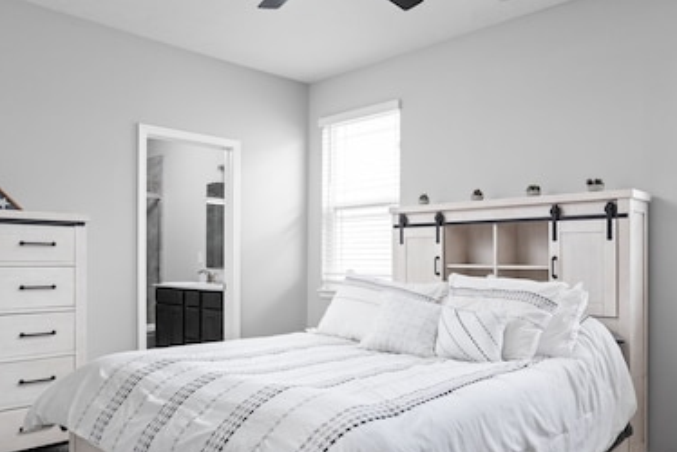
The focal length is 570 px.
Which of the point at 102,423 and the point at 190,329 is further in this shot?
the point at 190,329

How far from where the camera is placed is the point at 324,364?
241 centimetres

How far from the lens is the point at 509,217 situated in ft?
11.2

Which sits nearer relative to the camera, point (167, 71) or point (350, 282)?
point (350, 282)

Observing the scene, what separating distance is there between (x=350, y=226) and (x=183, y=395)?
3082 millimetres

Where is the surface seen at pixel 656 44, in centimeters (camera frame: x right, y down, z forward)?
(178, -101, 316)

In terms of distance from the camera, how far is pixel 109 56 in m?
4.12

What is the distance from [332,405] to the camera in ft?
5.46

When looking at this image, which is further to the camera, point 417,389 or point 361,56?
point 361,56

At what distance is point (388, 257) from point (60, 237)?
2.32 m

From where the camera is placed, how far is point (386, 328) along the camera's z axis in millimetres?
2855

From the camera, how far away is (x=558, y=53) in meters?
3.58

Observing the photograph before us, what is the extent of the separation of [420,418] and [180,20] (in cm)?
327

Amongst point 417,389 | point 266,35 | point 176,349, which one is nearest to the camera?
point 417,389

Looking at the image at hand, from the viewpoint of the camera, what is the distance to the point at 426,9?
3714 millimetres

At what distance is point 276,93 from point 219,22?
3.80 feet

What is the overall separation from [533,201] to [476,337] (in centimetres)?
109

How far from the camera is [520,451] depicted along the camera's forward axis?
193 centimetres

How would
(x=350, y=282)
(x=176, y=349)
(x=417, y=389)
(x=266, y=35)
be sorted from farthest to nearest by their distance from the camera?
(x=266, y=35)
(x=350, y=282)
(x=176, y=349)
(x=417, y=389)

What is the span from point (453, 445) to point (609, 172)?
2289mm

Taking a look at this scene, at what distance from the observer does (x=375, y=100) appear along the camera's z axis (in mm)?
4719

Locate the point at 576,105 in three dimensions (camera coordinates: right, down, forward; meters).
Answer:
(1.47, -0.73, 3.48)

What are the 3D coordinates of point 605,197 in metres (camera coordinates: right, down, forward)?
(1.43, -0.15, 2.99)
